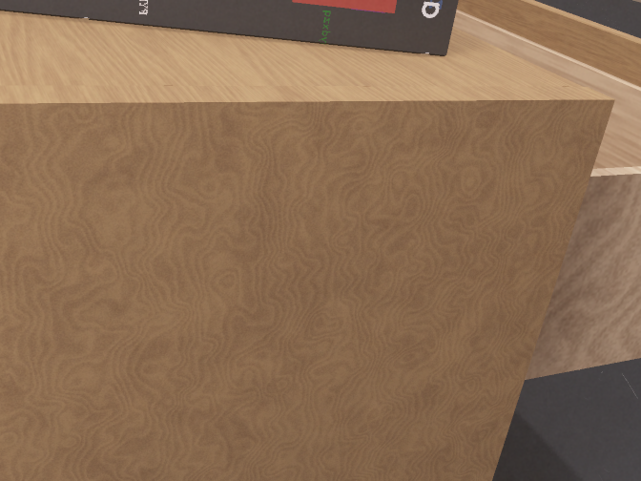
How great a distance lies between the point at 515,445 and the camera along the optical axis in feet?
2.176

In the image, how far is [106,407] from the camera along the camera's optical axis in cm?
28.6

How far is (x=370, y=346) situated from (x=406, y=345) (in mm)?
18

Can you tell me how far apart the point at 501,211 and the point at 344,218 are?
72 mm

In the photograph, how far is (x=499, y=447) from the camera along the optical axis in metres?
0.402

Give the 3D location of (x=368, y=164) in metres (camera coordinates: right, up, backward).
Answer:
(0.017, 0.027, -0.285)

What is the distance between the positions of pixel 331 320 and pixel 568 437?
0.444 metres

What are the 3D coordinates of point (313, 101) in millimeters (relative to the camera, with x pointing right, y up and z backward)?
(-2, 46, -263)

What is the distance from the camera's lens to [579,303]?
16.48 inches

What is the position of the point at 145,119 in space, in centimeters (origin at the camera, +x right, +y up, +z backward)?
(-5.3, 3.7, -24.1)

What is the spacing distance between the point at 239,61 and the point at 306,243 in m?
0.072

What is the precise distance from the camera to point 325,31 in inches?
13.22

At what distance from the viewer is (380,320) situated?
324 mm

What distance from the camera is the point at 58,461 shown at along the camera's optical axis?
0.945 feet

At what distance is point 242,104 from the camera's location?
253 mm

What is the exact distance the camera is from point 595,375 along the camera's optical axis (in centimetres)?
77.4
